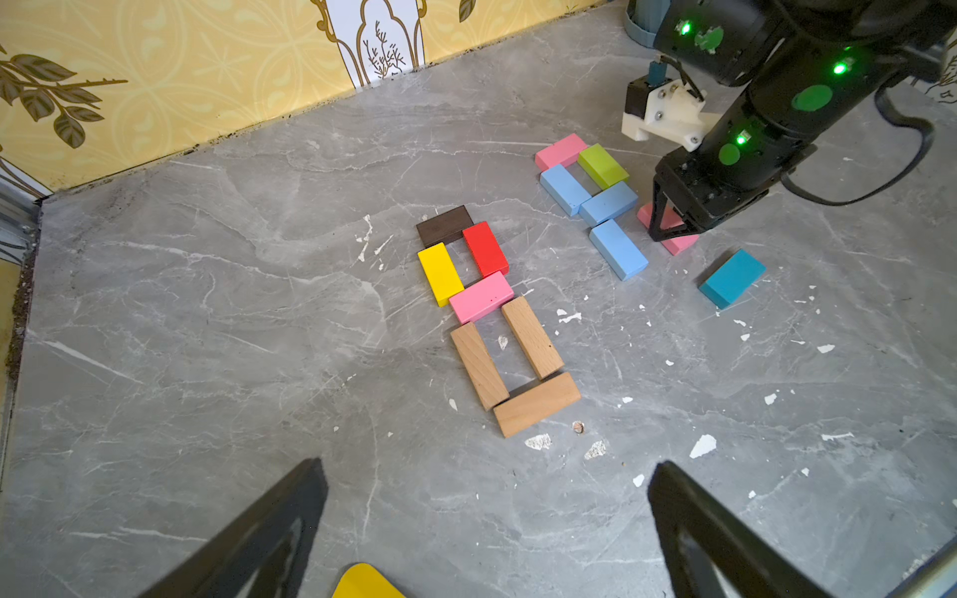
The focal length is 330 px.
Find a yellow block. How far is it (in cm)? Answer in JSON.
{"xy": [436, 262], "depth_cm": 35.1}
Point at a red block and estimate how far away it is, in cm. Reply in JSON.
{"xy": [483, 245], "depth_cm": 35.6}
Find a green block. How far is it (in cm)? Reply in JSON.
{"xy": [599, 165], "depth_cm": 39.3}
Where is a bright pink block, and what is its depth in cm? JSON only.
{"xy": [563, 152], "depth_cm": 40.9}
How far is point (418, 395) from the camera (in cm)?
30.9
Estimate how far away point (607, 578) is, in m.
0.247
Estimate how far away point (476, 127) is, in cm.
45.6
